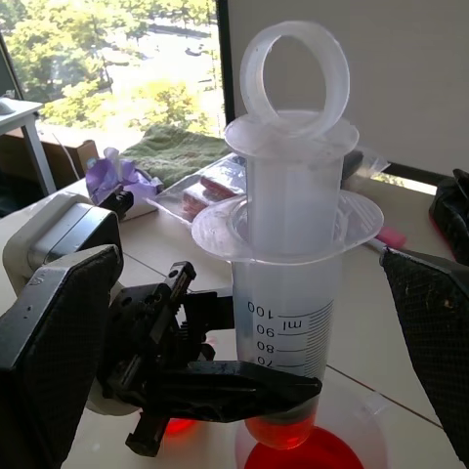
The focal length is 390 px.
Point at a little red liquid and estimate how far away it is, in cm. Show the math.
Pixel: (279, 430)
Edge pixels: (252, 435), (310, 430)
Apparent size = sqrt((310 - 252)**2 + (435 - 430)**2) = 58 px
Real size ~ 2.7 cm
Depth = focal length * real size / apparent size = 390 * 2.7 / 58 = 18.2 cm
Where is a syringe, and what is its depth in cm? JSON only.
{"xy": [288, 263], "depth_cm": 11.4}
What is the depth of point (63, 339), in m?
0.069
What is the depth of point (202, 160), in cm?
72.8
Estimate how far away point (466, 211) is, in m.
0.439
